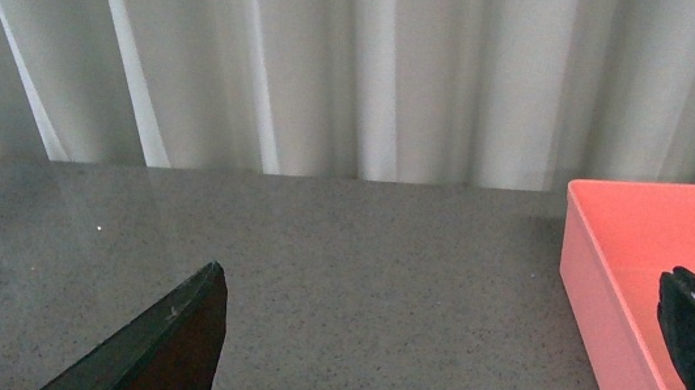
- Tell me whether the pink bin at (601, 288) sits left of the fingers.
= nope
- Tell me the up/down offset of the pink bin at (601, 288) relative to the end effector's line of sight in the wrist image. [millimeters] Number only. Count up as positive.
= -216
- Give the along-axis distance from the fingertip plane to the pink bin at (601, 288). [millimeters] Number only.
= 224
